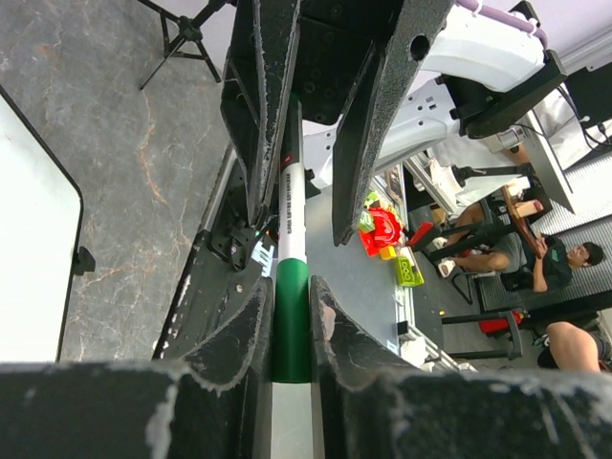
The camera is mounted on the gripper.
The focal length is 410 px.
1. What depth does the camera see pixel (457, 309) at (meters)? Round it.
Approximately 3.9 m.
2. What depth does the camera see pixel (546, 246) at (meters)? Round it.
Approximately 3.9 m.
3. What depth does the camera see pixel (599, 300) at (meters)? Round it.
Approximately 3.8 m.
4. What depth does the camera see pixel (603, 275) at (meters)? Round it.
Approximately 3.8 m.
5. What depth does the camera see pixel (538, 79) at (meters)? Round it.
Approximately 0.4 m.
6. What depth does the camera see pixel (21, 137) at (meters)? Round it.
Approximately 0.3 m.
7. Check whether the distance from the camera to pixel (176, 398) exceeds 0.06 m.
No.
